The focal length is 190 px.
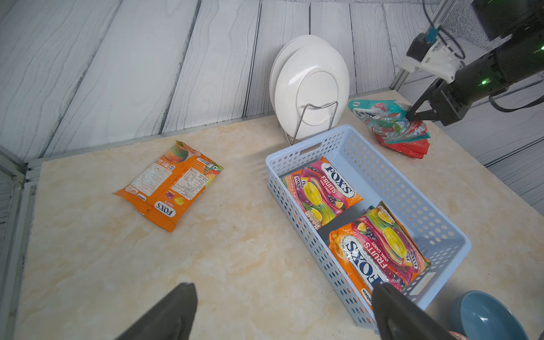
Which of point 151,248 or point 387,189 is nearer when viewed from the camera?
point 151,248

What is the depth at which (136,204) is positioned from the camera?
1.179ft

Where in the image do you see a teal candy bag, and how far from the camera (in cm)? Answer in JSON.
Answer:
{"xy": [382, 118], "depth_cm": 44.4}

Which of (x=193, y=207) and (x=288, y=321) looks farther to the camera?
(x=193, y=207)

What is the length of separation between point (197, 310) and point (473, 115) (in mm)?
931

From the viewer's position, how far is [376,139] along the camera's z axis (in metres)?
0.587

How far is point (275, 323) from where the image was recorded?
0.305 metres

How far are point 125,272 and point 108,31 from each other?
1.247 ft

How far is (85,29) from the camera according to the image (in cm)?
31.1

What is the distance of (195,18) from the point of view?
36.0 cm

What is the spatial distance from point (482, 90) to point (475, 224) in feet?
1.125

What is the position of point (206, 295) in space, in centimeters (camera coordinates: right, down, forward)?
(-11.9, 17.8, 31.1)

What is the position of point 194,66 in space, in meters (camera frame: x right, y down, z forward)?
(-0.184, -0.230, 0.415)

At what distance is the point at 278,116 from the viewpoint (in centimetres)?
43.4

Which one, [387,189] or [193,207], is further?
[387,189]

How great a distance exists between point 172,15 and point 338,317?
57.9 centimetres

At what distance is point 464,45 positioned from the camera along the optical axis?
59.5 cm

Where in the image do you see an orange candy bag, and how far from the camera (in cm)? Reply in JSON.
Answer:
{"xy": [170, 186], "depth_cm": 38.3}

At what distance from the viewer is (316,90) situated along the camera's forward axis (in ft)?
1.371

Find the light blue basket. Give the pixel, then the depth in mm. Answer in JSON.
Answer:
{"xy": [367, 173], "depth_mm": 477}
